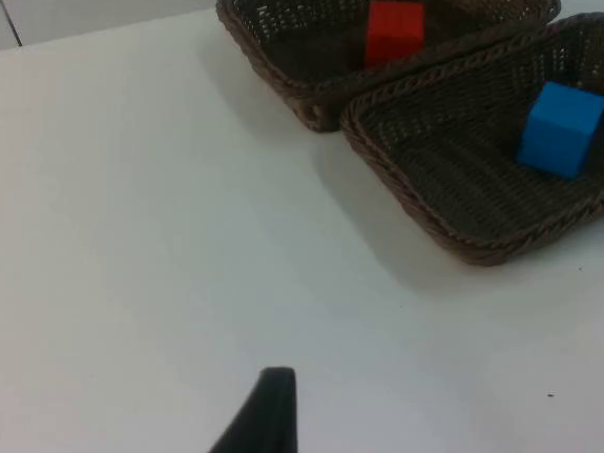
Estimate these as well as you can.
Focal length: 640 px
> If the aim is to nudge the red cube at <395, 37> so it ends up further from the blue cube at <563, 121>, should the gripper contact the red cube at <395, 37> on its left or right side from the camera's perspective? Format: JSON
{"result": "right"}
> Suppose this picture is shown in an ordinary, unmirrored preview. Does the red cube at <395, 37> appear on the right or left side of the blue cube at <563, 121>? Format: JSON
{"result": "left"}
